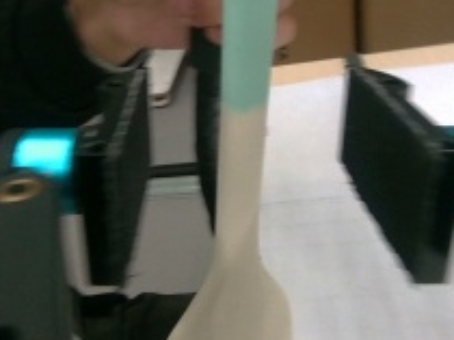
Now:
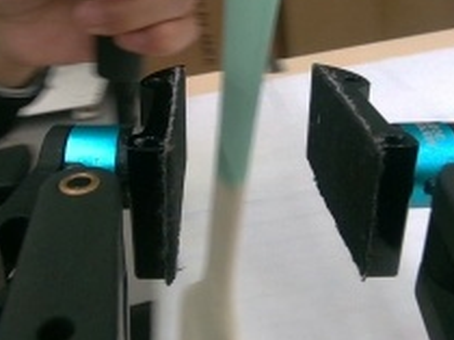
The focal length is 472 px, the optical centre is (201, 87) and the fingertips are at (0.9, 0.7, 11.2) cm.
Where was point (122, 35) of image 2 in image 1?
[211, 27]
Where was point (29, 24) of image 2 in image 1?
[130, 7]
